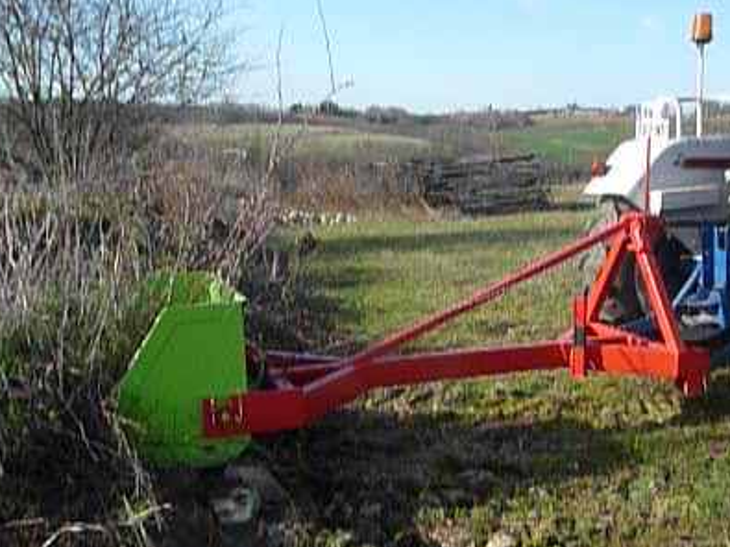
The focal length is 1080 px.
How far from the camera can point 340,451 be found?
4509 millimetres

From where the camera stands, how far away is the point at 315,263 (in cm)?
1163

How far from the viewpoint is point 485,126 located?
35.6 meters

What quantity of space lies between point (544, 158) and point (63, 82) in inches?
620

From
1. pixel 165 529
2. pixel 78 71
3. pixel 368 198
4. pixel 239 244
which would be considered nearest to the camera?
pixel 165 529

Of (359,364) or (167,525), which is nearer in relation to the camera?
(167,525)

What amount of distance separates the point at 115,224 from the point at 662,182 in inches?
118

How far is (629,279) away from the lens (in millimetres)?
5472

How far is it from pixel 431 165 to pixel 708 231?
60.3 feet

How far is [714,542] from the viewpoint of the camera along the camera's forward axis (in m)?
3.53

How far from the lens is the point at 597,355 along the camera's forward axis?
176 inches

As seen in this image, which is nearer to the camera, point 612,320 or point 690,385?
point 690,385

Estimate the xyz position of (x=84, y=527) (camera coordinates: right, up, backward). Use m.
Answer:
(-0.86, -0.78, -3.36)

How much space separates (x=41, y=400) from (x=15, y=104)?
32.7 feet

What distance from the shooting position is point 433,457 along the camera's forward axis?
448cm

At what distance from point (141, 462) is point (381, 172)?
18.8 metres

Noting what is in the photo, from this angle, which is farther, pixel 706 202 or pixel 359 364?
pixel 706 202

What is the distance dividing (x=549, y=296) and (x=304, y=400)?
4.80 meters

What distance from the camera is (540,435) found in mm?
4726

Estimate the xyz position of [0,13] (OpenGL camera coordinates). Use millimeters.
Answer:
(-4162, 2966, -12987)

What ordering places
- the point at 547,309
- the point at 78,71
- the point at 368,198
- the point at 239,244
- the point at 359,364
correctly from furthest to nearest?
the point at 368,198, the point at 78,71, the point at 547,309, the point at 239,244, the point at 359,364

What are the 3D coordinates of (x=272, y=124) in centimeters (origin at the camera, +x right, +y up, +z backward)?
(-49, 80, -594)

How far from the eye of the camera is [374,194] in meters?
21.5
